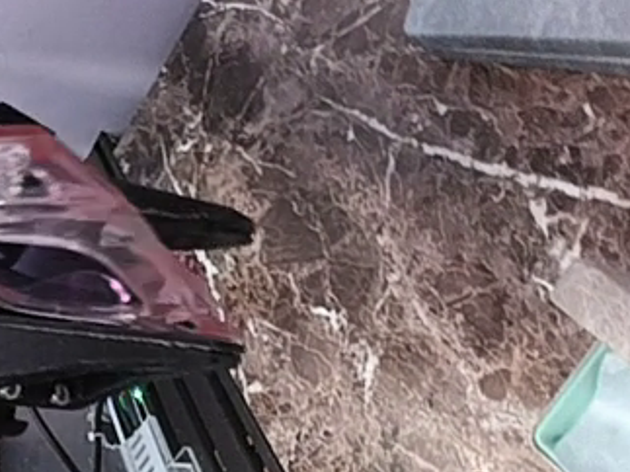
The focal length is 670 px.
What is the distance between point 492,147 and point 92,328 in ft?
0.845

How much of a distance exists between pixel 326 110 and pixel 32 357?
0.337 metres

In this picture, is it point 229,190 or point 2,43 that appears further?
point 2,43

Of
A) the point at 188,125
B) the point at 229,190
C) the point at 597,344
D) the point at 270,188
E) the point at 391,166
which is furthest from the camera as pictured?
the point at 188,125

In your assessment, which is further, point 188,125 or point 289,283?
point 188,125

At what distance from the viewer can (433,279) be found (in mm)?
350

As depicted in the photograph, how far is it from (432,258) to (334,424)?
0.106 metres

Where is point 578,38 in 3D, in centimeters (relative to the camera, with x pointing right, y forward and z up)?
(12.4, 28.3, 8.7)

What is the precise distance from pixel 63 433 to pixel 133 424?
0.123m

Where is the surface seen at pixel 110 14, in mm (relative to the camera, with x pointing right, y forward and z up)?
(-210, 647, 231)

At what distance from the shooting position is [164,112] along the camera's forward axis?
2.056 feet

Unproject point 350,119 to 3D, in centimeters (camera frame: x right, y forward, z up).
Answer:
(2.4, 43.3, 7.5)

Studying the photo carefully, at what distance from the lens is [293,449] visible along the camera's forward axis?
1.248ft

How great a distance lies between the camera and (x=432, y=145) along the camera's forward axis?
37.7cm

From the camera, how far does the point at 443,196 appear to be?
1.181 ft

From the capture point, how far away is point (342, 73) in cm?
45.0

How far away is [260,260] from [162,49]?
0.351m

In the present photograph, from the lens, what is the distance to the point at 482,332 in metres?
0.319

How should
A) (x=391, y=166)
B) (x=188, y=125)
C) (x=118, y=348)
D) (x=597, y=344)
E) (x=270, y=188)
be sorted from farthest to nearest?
(x=188, y=125)
(x=270, y=188)
(x=391, y=166)
(x=597, y=344)
(x=118, y=348)

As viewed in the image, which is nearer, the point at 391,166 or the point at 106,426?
the point at 391,166

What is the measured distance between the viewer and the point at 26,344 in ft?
0.470

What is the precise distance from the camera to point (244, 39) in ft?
1.837

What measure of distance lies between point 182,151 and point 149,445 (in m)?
0.256
